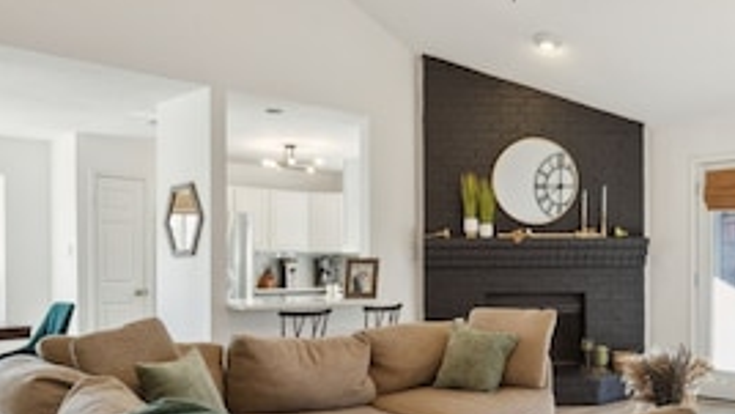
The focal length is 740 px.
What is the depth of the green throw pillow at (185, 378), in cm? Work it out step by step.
Opposite edges: (137, 387), (220, 387)
Physical size ≈ 32.3 cm
Size in pixels = 220 - 137 = 83 px
Depth = focal length × physical size / size in pixels = 740 × 32.3 / 83 = 288.0 cm
